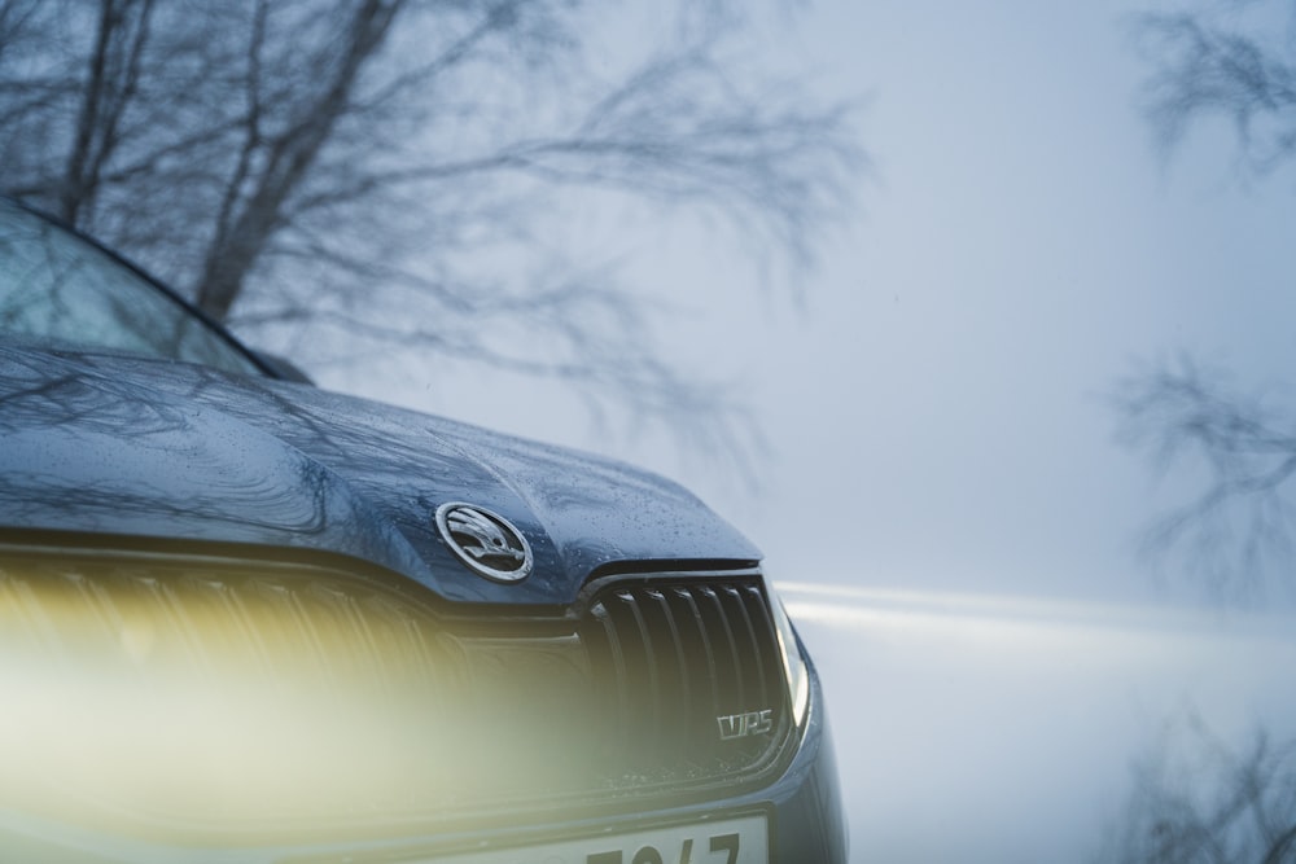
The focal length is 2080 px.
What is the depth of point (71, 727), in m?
1.41
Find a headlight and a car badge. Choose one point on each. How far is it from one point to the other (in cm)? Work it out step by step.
Headlight: at (791, 659), depth ~ 192.2 cm
Car badge: at (485, 542), depth ~ 165.2 cm
Gap in the image plane ~ 28.9 cm
Depth gap = 192.2 - 165.2 = 27.0 cm
Total distance = sqrt(gap in the image plane**2 + depth gap**2) = sqrt(28.9**2 + 27.0**2) = 39.6 cm
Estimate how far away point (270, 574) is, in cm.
152.4
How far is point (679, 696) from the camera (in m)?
1.72
